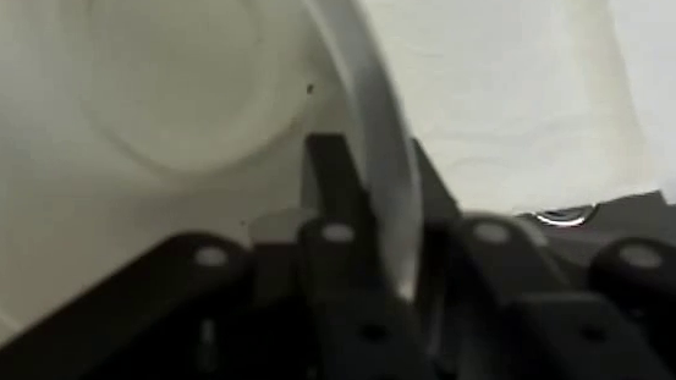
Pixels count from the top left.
**Question:** Estimate the depth separation of the spot at <670, 171> relative to the spot at <44, 22>.
[A] 47mm [B] 100mm
**Answer:** [A]

**Question:** Camera distance of the spot at <356, 315>?
[A] 155mm [B] 104mm
**Answer:** [B]

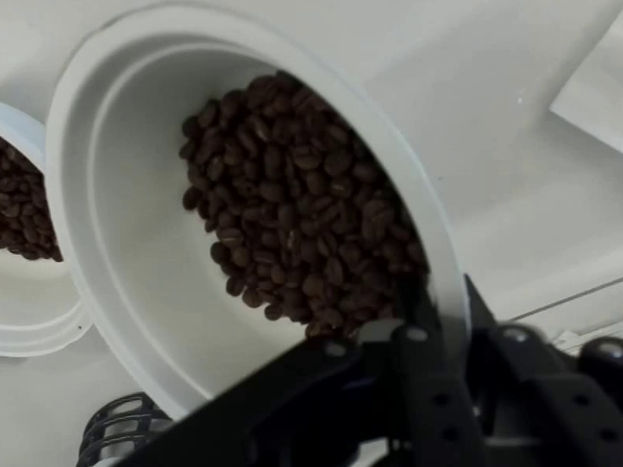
**Question:** Camera distance of the spot at <293, 335>?
[A] 231mm [B] 106mm
**Answer:** [A]

